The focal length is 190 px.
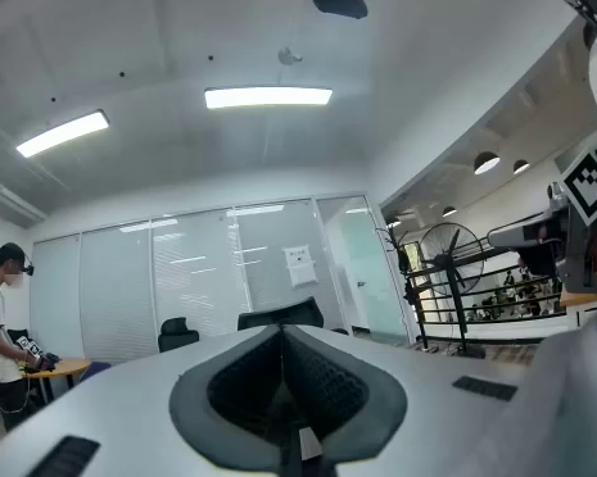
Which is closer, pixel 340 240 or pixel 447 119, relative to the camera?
pixel 447 119

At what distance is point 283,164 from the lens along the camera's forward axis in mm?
2610

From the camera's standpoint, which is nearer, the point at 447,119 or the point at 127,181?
the point at 447,119

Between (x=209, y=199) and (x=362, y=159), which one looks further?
(x=362, y=159)

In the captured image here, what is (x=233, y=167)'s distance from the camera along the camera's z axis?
2.394 metres

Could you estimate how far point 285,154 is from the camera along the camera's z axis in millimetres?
2666

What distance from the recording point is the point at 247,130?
7.987 ft

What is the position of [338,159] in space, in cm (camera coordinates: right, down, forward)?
(64.0, -124.4, 289.6)

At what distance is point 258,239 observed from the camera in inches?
87.85

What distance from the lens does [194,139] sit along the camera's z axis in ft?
7.567

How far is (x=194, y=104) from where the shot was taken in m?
1.874

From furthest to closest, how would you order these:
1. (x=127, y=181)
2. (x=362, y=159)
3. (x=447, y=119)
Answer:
(x=362, y=159), (x=127, y=181), (x=447, y=119)

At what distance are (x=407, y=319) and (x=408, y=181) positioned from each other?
1.845m

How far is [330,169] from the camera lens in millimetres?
2802

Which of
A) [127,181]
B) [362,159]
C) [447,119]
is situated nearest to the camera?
[447,119]

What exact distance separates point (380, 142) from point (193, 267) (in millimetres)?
2986

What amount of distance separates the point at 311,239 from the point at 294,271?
0.462 metres

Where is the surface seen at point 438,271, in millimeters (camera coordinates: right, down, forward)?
(1463, 349, 1792)

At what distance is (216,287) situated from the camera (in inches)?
76.93

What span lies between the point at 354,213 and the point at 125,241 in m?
3.076

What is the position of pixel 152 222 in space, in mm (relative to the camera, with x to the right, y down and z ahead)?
(-1721, -180, 1917)

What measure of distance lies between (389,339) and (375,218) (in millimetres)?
1833

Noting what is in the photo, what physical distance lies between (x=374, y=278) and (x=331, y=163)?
1.858 metres
